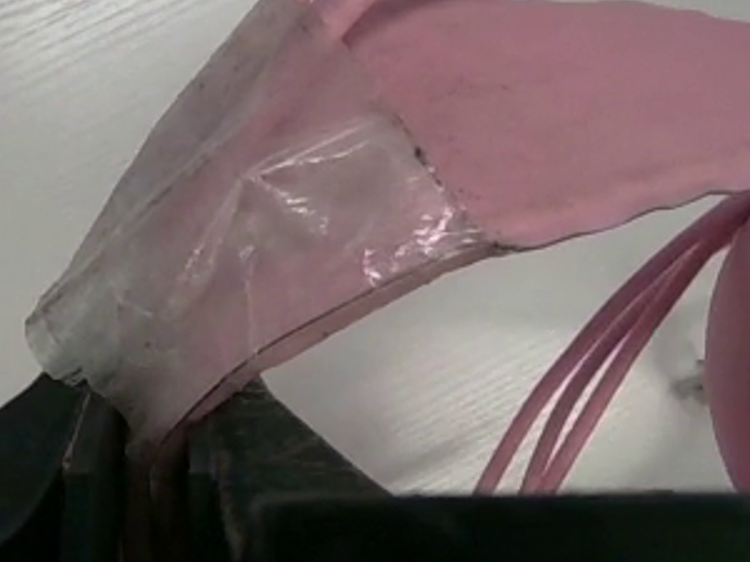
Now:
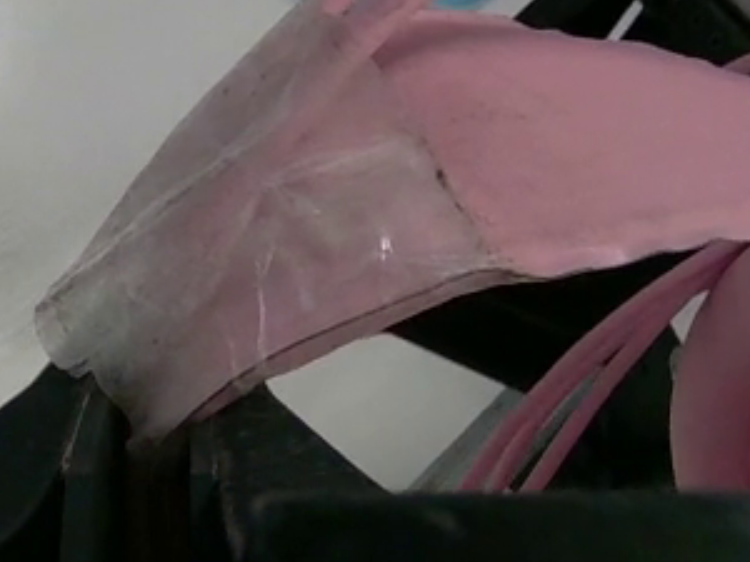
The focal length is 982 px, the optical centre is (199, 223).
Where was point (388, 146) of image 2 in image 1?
moved
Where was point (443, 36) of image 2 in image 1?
moved
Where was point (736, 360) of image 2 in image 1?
moved
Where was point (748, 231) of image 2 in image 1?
moved
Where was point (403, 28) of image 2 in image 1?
moved
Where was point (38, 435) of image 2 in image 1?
on the gripper
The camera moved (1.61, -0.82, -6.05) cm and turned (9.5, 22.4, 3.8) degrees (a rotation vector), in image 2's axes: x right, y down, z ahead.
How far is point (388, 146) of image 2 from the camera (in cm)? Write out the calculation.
Match in image 1: it moved, so can't triangulate
Depth by eye ≈ 11.1 cm
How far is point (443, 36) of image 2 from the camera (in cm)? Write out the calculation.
Match in image 1: it moved, so can't triangulate
Depth by eye ≈ 12.2 cm
